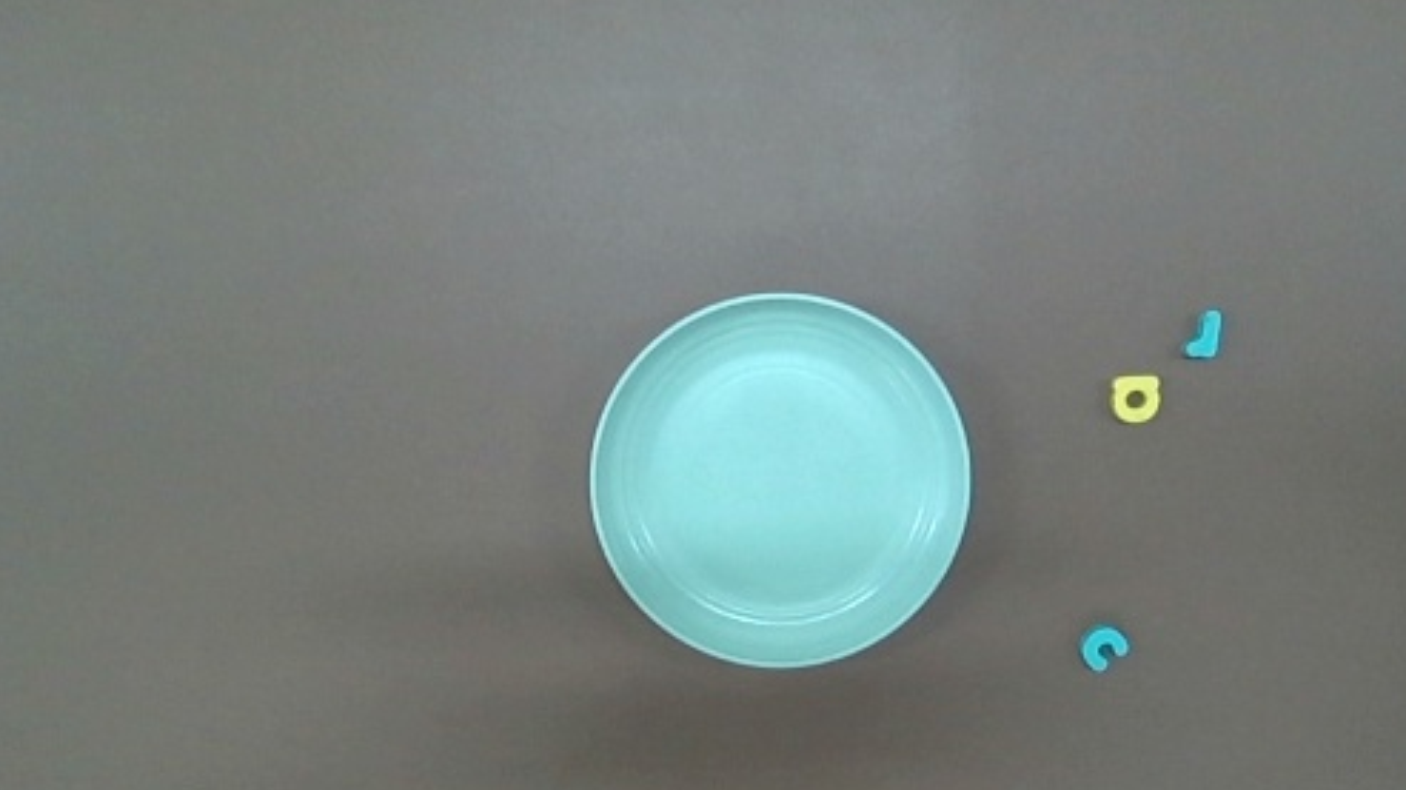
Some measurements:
| object width the green plate located at x=782, y=449 | 19.6 cm |
| the green plate located at x=782, y=449 camera range | 59.2 cm |
